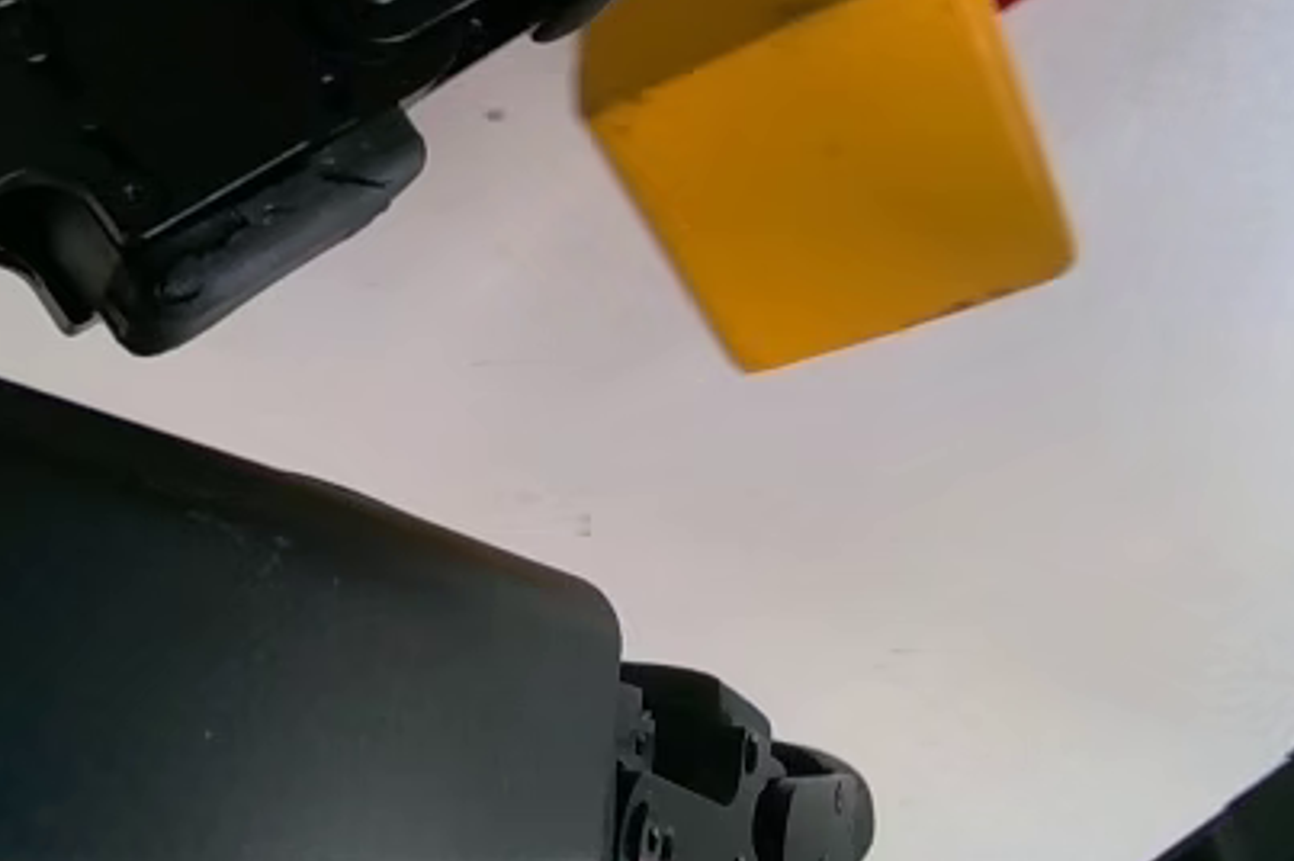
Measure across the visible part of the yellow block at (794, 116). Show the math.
Actual size ≈ 4.4 cm
Endpoints: (630, 192), (998, 22)
Size in the image = √((998 − 630)² + (192 − 22)²) = 405 px
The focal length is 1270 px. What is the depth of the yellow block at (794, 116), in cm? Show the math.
Distance = focal length × actual size / size in the image = 1270 × 4.4 / 405 = 13.8 cm
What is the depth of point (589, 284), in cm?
29.0
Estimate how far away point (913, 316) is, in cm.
15.9
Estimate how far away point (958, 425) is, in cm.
31.3
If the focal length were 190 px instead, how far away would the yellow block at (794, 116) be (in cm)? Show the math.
Distance = focal length × actual size / size in the image = 190 × 4.4 / 405 = 2.1 cm
